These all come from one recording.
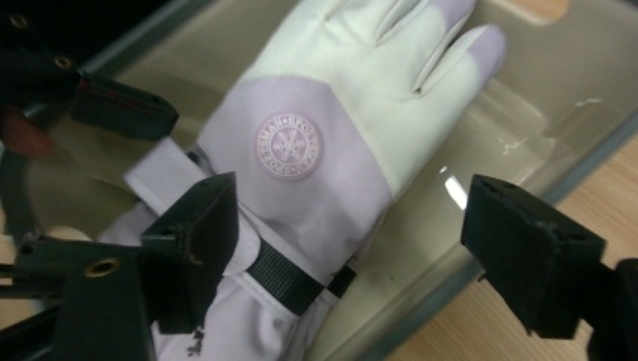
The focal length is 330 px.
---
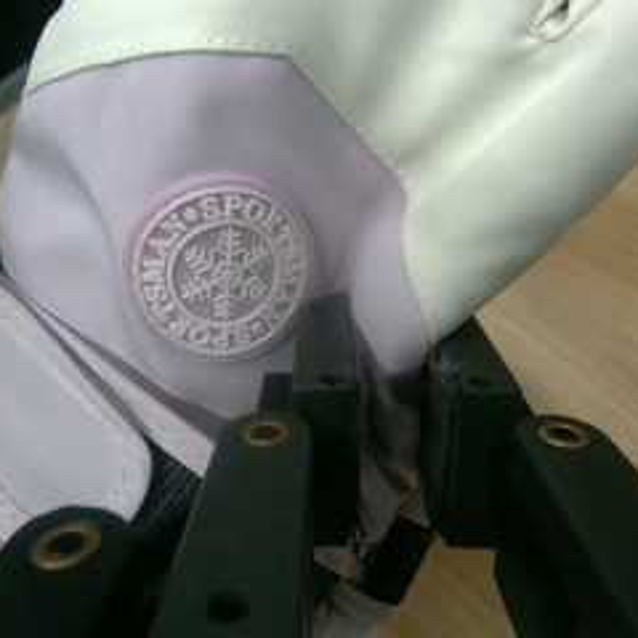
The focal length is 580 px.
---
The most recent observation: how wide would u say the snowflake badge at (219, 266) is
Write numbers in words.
Three centimetres.

